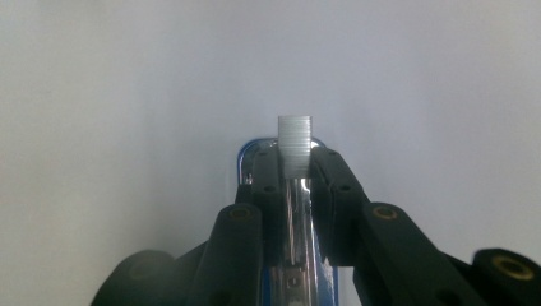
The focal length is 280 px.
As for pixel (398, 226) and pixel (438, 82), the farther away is pixel (438, 82).
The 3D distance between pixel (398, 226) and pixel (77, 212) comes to 19 centimeters.
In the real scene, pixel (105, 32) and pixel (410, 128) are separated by 21 centimeters, point to point.
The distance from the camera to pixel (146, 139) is 18 centimeters.
